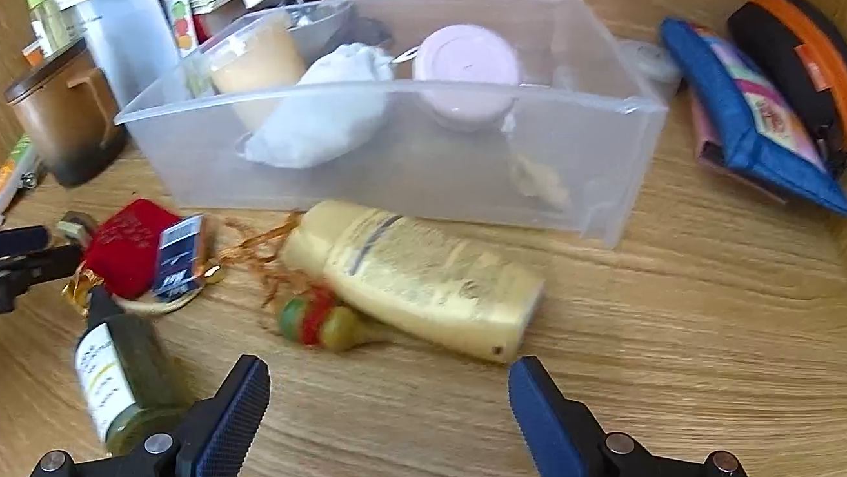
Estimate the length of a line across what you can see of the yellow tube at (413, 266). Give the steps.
Real size ≈ 4.2 cm
Opposite edges: (391, 324), (430, 225)
Size in the image = √((430 - 391)² + (324 - 225)²) = 106 px
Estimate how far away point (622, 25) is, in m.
0.266
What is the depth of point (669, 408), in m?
0.117
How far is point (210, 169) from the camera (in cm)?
19.0
